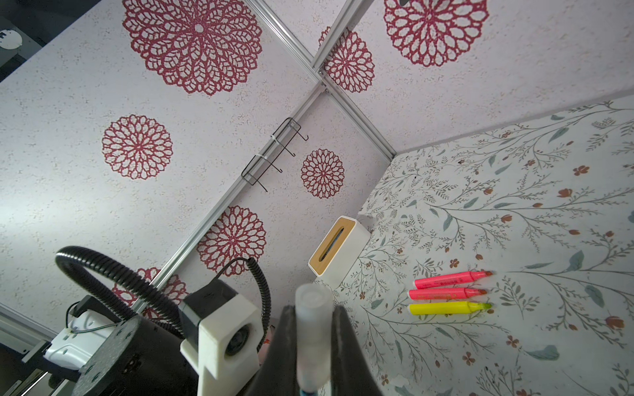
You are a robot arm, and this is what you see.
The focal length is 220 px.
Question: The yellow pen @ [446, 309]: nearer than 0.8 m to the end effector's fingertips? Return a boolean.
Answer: True

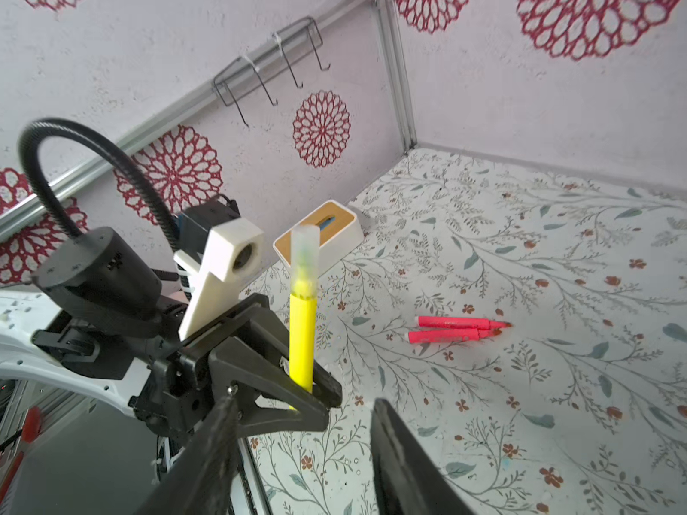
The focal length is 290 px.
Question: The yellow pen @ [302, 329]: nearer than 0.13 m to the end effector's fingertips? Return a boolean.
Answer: True

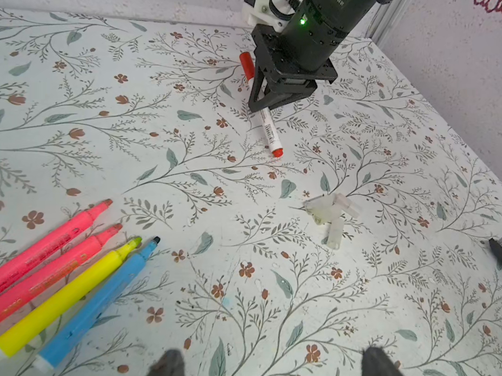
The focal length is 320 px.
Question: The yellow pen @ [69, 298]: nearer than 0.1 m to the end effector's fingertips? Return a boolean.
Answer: False

